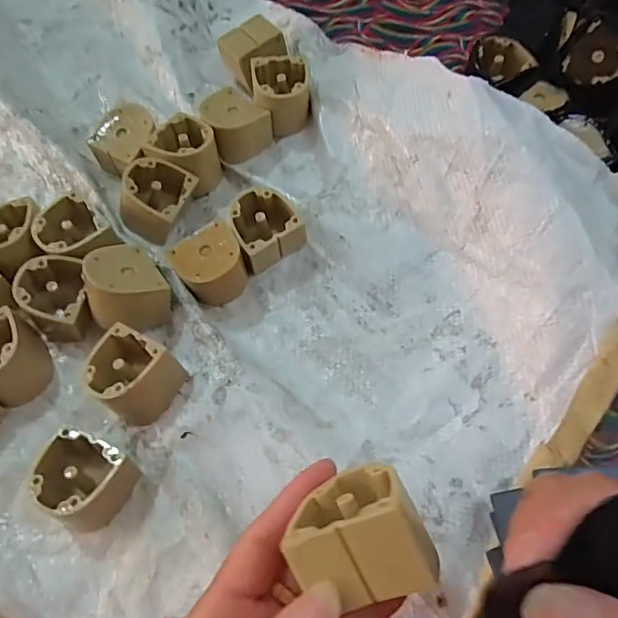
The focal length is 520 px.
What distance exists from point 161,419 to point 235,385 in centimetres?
5.1

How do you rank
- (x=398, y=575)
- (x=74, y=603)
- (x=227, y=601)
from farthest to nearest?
(x=74, y=603), (x=227, y=601), (x=398, y=575)

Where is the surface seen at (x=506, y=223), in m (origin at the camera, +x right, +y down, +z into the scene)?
(0.130, -0.056, 0.343)

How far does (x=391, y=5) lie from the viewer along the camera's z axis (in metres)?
0.52

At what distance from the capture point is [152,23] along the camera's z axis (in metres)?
0.48

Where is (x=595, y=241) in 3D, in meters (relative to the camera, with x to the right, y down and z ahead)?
(0.176, -0.041, 0.319)

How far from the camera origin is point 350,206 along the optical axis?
16.25 inches

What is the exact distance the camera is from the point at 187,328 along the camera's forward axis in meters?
0.35

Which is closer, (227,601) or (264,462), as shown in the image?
(227,601)

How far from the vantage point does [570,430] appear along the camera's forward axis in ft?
1.01

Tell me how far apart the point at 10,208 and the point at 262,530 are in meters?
0.31

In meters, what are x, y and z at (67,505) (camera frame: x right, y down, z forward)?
(-0.130, 0.106, 0.280)

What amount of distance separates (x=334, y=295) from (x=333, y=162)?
0.12 meters

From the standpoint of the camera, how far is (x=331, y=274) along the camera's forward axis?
0.38 metres

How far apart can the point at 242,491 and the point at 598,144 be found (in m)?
0.35

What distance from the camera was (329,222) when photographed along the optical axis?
0.39m

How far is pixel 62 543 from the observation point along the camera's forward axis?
31.4 cm

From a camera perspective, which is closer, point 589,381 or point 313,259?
point 589,381

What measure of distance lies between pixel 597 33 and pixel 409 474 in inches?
13.60

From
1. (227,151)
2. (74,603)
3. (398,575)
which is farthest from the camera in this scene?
(227,151)

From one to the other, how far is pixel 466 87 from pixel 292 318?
20.3cm

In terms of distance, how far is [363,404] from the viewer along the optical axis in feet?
1.12

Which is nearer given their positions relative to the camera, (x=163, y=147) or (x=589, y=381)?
(x=589, y=381)
